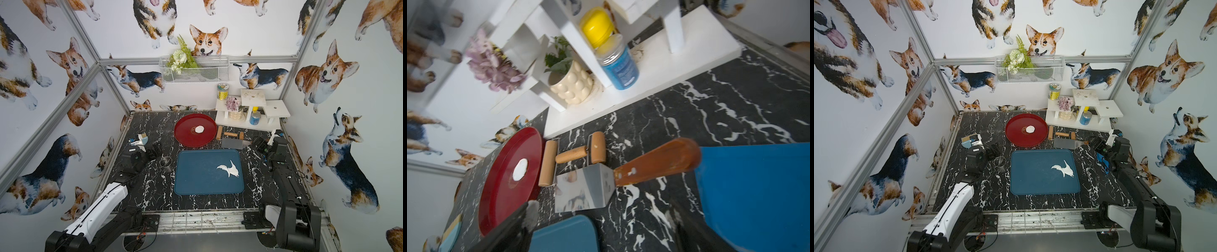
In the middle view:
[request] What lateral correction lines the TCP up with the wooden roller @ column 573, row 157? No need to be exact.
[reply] 7 centimeters to the left or so.
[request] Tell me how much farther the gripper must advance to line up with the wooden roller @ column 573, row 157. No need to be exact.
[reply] Roughly 19 centimeters ahead of the tips.
